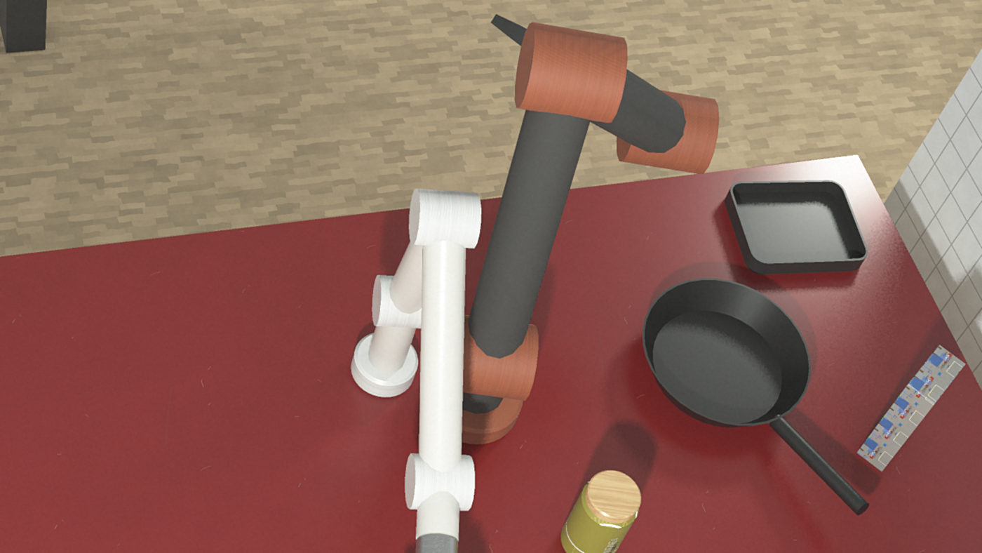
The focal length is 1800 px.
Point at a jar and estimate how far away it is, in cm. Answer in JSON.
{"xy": [602, 514], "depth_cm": 216.0}
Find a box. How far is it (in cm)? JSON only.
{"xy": [910, 408], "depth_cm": 233.8}
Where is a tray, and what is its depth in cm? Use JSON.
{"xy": [795, 227], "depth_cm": 266.9}
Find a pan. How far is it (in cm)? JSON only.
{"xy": [734, 364], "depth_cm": 249.1}
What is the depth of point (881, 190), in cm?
392.5
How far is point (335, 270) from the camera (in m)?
2.441
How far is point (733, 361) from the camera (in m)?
2.494
